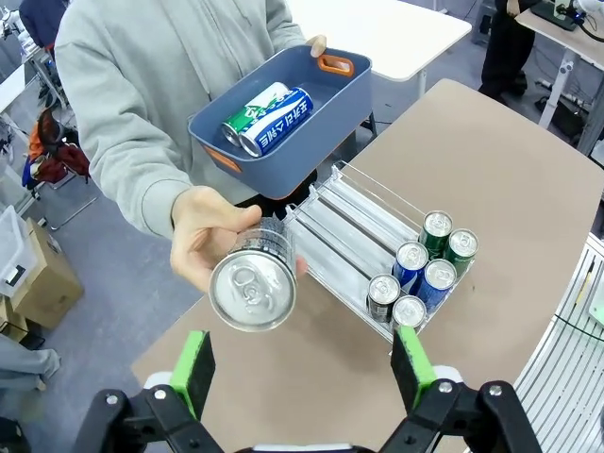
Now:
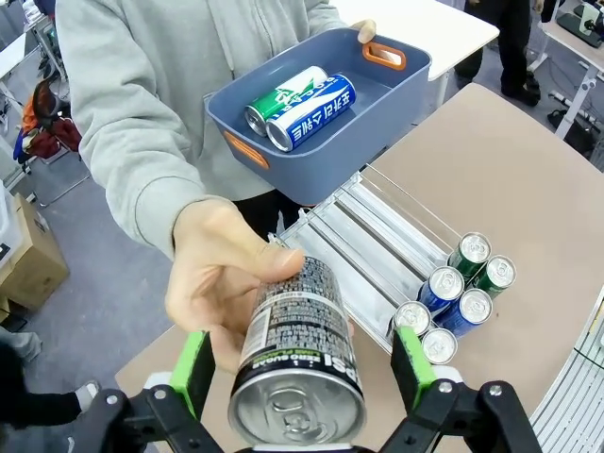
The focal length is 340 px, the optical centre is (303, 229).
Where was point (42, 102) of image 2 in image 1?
[47, 130]
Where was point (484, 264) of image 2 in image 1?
[448, 238]
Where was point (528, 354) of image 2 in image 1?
[507, 322]
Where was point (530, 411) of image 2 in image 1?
[513, 378]
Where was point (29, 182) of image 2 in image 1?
[39, 207]
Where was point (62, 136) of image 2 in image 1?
[68, 161]
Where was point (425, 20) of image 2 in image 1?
[398, 23]
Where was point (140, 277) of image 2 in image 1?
[151, 290]
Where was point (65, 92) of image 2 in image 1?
[67, 118]
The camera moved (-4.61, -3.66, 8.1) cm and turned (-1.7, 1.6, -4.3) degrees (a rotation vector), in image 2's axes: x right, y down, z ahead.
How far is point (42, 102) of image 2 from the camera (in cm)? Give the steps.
In image 1: (47, 130)
Lens distortion: too large to triangulate
Depth by eye ≈ 158.4 cm
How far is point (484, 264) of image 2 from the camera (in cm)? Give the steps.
In image 1: (448, 238)
Lens distortion: too large to triangulate
Depth by eye ≈ 46.6 cm
